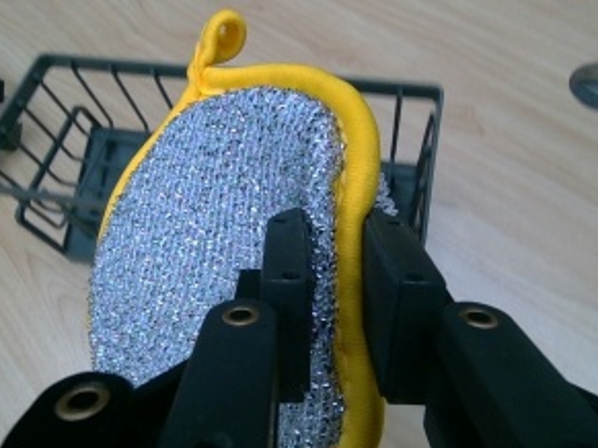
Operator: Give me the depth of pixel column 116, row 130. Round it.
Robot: around 31 cm
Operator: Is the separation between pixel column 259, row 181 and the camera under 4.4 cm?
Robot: no
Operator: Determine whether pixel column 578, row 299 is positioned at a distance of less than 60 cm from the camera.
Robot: yes
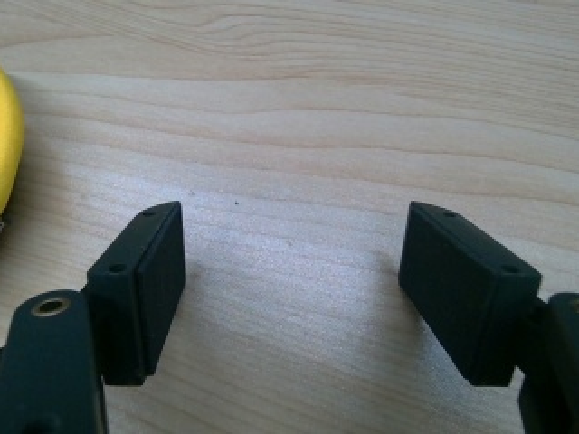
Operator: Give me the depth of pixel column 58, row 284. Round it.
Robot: around 10 cm
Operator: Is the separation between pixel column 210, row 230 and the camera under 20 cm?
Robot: yes
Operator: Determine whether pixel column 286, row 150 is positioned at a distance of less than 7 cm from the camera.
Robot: no
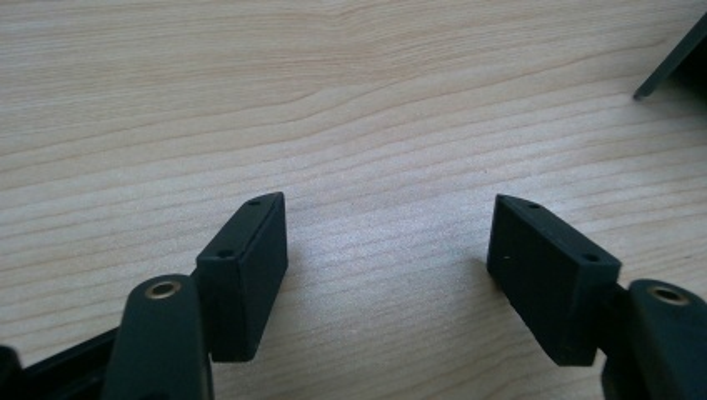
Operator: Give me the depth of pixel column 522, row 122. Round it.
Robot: around 14 cm
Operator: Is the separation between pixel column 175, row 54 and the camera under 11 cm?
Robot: no
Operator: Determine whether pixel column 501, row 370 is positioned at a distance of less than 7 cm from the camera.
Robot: no
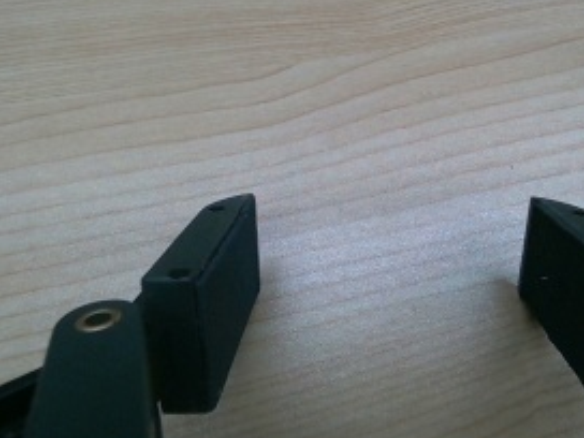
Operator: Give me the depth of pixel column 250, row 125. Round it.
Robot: around 14 cm
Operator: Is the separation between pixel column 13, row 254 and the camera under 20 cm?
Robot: yes
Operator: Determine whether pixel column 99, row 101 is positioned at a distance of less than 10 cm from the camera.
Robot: no
